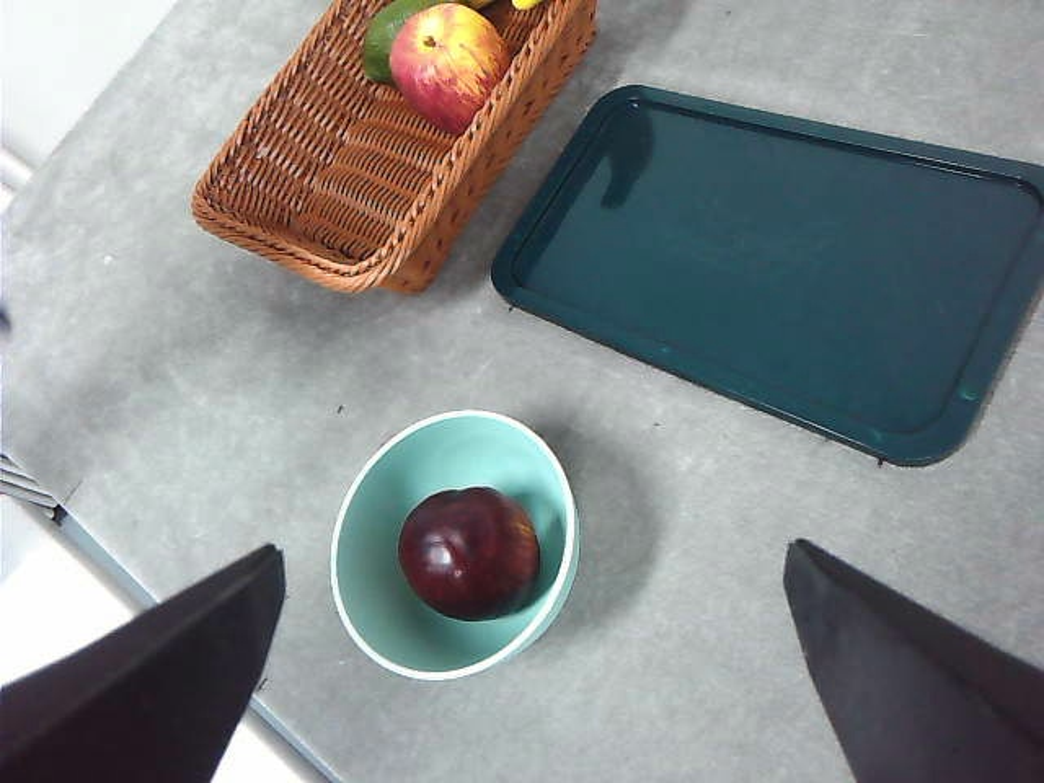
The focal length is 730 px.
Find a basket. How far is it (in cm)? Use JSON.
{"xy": [335, 183], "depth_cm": 52.8}
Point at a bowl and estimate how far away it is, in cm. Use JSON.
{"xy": [454, 449], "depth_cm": 36.1}
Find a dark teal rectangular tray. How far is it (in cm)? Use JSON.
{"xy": [839, 278], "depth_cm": 36.6}
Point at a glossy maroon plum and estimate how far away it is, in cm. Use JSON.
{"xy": [468, 550], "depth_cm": 31.5}
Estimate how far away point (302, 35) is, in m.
0.64
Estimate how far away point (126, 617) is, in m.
0.45
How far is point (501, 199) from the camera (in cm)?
47.6
